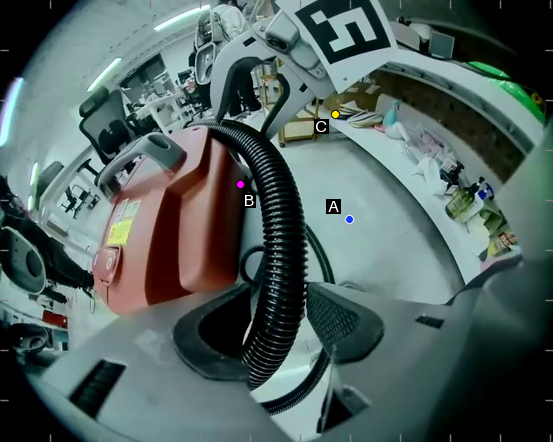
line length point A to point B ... 51 cm
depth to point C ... 66 cm
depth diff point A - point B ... 37 cm
